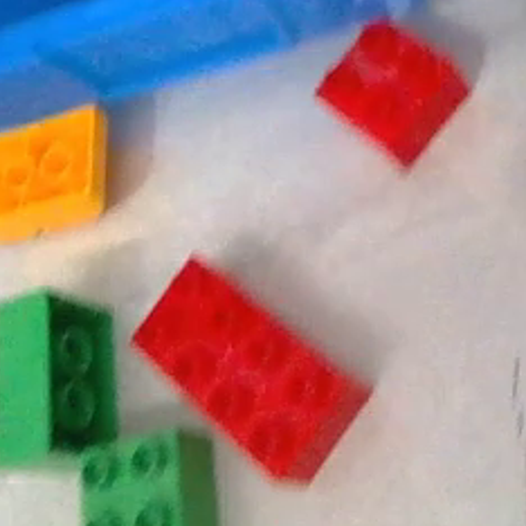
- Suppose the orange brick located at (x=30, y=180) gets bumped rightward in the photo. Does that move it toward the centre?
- Yes
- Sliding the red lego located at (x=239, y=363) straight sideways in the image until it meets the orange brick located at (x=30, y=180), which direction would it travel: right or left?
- Left
